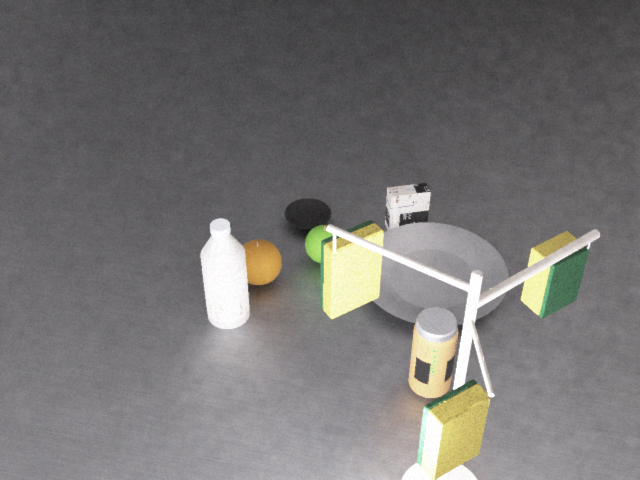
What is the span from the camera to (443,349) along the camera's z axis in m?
1.253

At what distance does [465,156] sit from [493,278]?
0.363 metres

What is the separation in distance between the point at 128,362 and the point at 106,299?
149 mm

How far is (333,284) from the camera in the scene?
1.033 metres

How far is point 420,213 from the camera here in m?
1.592

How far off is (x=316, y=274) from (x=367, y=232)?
51.3 centimetres

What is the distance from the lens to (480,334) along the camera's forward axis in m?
1.427

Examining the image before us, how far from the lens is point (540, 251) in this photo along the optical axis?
1031mm

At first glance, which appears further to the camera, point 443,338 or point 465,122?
point 465,122

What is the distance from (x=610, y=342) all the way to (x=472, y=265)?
0.262 meters

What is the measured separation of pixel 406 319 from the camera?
1424mm

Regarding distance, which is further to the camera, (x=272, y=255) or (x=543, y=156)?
(x=543, y=156)

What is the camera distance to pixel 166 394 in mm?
1338

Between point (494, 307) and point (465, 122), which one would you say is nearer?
point (494, 307)

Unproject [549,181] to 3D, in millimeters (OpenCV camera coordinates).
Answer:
(445, -113, 1722)

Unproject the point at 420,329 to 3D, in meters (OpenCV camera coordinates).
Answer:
(0.141, 0.126, 1.249)

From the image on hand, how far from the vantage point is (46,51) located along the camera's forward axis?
2.089 meters
